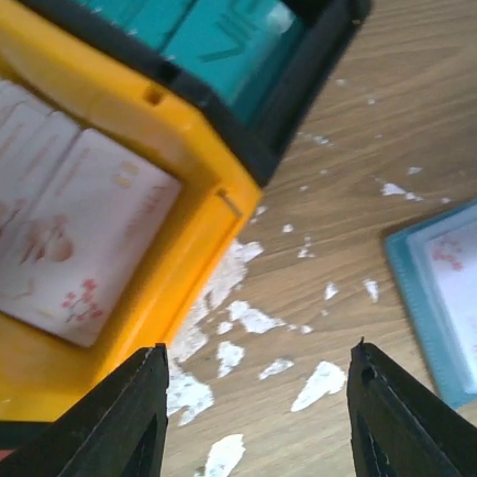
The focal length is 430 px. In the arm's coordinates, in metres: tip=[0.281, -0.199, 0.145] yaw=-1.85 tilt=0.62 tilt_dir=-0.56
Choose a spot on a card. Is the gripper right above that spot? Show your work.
Card: pixel (62, 276)
Spot straight below the gripper: (207, 320)
Gap right in the picture ≈ -0.069 m
Gap up in the picture ≈ 0.024 m
Picture right, in the arm's axes = (cos(yaw), sin(yaw)) = (cos(-1.85), sin(-1.85)) = (-0.276, -0.961)
Picture up, in the arm's axes = (-sin(yaw), cos(yaw)) = (0.961, -0.276)
Move = gap right * picture right + gap up * picture up = -0.069 * (-0.276, -0.961) + 0.024 * (0.961, -0.276) = (0.042, 0.060) m
New position = tip + move = (0.281, -0.199) + (0.042, 0.060) = (0.323, -0.139) m
Distance to move = sqrt(0.042^2 + 0.060^2) = 0.073 m
Lined up (within 0.02 m)? 0.073 >= 0.02, so no
